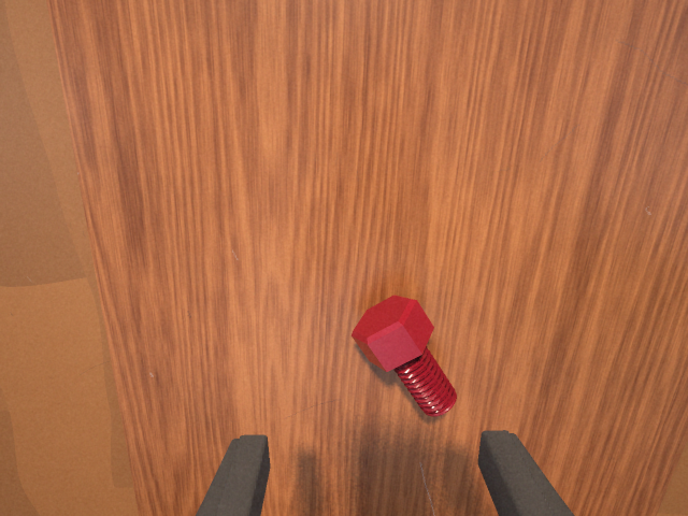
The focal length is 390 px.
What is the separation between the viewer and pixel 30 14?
133mm

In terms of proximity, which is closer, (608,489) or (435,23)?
(435,23)

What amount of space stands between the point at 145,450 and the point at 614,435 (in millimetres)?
219

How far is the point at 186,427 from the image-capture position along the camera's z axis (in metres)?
0.185

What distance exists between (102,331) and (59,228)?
1.87 inches

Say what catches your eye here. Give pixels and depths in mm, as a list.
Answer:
- bolt (400,342): 136 mm

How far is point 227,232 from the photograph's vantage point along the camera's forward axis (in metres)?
0.153

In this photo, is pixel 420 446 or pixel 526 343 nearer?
pixel 526 343

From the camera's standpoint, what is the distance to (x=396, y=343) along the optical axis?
0.137m

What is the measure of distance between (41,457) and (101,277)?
0.114 m

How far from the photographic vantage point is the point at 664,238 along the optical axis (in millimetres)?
145

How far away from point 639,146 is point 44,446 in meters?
0.292

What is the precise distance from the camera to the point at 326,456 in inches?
7.35

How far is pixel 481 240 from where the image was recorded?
14.9cm

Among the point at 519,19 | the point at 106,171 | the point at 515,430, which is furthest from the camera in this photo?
the point at 515,430

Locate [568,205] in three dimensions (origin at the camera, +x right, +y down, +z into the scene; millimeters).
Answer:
(82, -19, 143)

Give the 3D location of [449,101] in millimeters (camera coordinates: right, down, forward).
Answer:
(36, -53, 133)

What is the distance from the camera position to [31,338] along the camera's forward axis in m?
0.176
